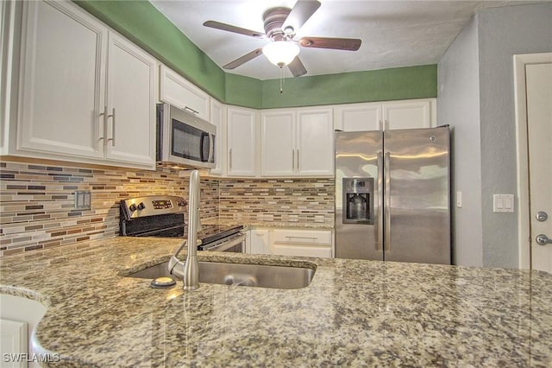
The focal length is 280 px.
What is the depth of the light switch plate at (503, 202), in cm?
175.9
